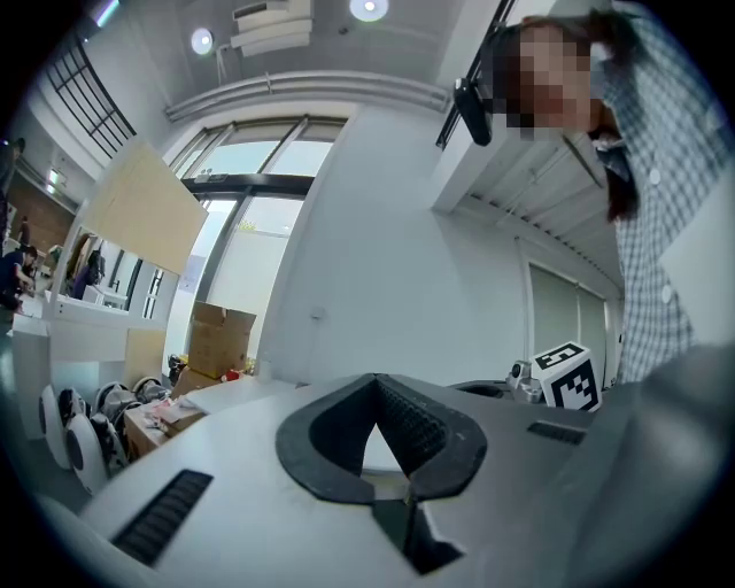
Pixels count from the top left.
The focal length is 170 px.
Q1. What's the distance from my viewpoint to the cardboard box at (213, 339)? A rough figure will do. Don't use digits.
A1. seventy-eight centimetres

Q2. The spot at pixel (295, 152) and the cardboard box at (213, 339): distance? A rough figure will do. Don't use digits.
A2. two hundred sixty-seven centimetres

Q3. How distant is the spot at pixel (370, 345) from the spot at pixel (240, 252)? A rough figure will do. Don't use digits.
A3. one hundred sixty-four centimetres

